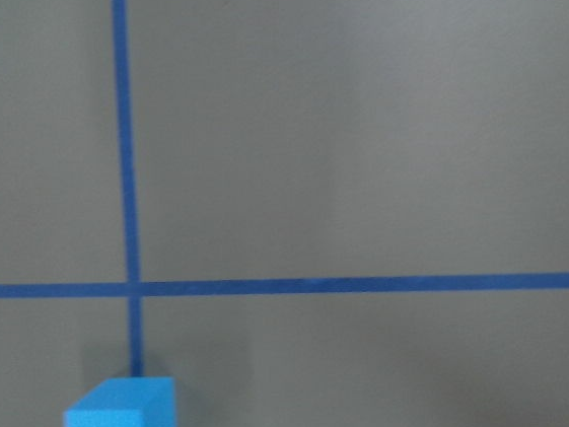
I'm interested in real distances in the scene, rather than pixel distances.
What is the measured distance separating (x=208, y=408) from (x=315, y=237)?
0.140 m

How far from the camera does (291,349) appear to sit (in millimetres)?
318

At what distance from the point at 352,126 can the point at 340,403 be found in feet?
0.605

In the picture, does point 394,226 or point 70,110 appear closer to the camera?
point 394,226

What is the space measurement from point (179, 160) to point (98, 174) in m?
0.059

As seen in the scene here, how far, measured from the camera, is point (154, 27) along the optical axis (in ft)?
1.051

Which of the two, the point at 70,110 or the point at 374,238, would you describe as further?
the point at 70,110

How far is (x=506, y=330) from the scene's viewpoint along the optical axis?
29.8 centimetres

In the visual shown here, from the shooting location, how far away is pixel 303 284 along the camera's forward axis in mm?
314

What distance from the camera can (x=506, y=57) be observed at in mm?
289

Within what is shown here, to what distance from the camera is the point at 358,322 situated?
1.019 ft

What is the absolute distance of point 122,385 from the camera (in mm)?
316

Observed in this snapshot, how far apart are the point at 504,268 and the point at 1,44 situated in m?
0.379

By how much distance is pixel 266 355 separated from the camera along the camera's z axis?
320mm

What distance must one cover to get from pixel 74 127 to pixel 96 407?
0.186 metres

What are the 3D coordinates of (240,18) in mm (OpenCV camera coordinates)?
(-29, -131, 312)

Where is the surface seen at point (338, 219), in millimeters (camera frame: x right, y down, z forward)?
(36, 4, 309)

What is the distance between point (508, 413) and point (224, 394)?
7.36 inches

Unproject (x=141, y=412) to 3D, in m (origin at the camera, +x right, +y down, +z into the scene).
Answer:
(-0.084, 0.117, 0.280)

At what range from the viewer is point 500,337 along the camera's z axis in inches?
11.74
